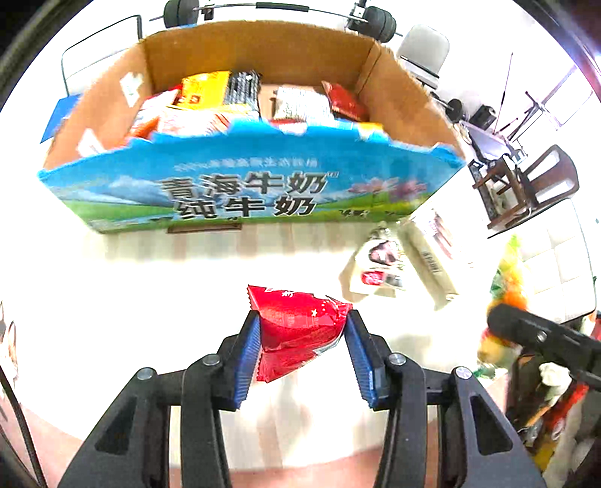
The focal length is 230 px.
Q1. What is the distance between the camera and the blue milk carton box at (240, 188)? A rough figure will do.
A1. It's roughly 15 cm from the lens.

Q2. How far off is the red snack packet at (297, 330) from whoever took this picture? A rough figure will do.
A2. Roughly 11 cm.

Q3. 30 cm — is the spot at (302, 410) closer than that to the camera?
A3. yes

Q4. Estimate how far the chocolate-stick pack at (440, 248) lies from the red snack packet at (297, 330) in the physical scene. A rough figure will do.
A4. I get 17 cm.

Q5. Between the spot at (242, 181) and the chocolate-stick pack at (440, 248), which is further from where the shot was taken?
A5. I think the chocolate-stick pack at (440, 248).

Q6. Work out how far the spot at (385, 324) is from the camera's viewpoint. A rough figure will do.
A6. It's about 20 cm away.

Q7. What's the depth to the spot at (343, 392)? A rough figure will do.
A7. Estimated at 17 cm.

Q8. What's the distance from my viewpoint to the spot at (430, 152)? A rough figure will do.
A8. 12 cm or so.

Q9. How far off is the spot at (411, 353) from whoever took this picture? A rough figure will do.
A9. Approximately 19 cm.

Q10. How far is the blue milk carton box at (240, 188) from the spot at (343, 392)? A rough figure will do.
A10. My estimate is 18 cm.

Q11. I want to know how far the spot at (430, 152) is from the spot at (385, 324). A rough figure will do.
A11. Close to 15 cm.

